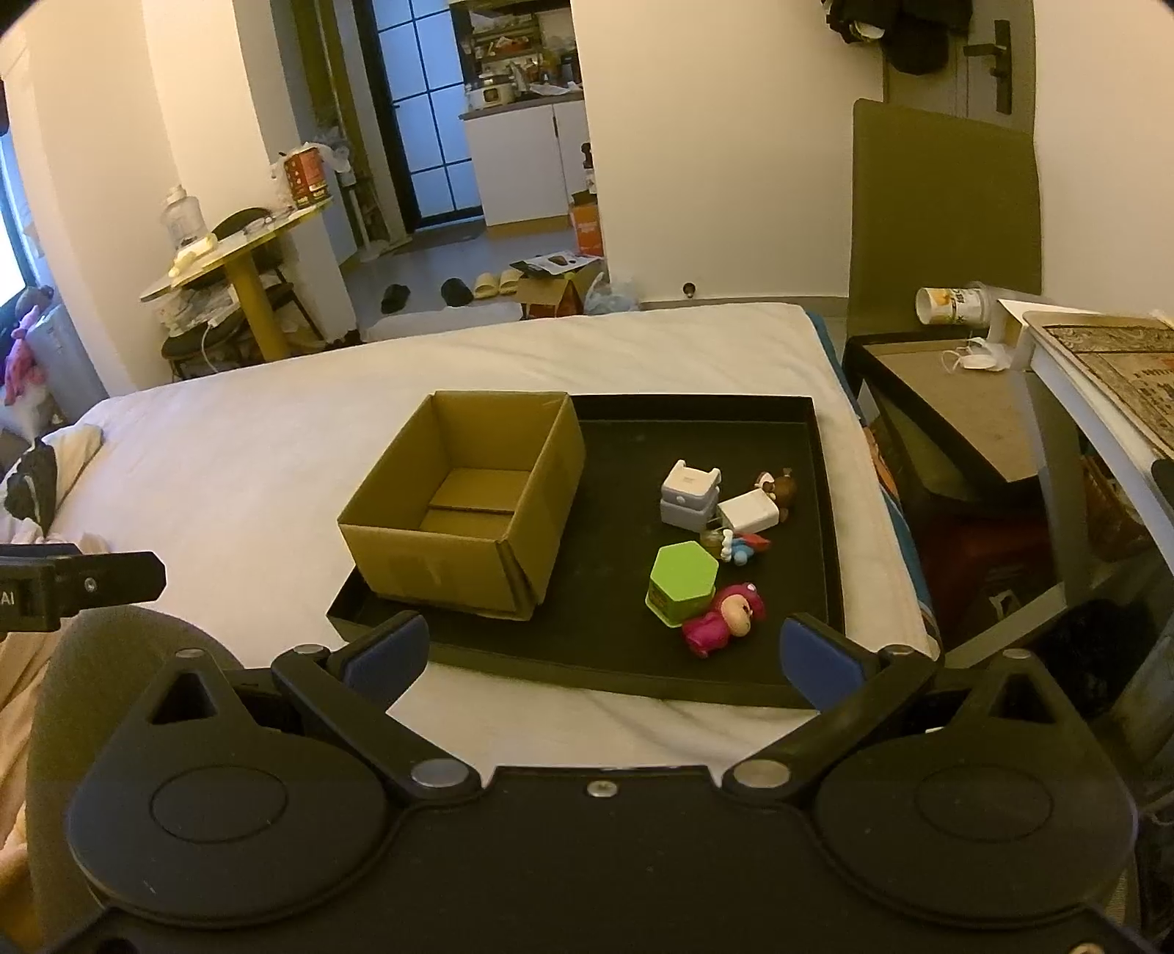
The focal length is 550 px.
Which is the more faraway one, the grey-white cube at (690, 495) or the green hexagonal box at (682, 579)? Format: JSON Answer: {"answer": "grey-white cube"}
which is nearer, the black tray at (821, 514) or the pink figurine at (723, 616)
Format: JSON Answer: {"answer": "pink figurine"}
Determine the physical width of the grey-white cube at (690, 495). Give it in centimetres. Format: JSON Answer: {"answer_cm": 4.9}
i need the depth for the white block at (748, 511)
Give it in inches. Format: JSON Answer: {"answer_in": 17.7}
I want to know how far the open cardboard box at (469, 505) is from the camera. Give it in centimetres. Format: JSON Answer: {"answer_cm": 49.7}
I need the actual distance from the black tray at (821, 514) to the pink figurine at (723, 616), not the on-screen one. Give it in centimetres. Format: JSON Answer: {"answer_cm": 15.3}
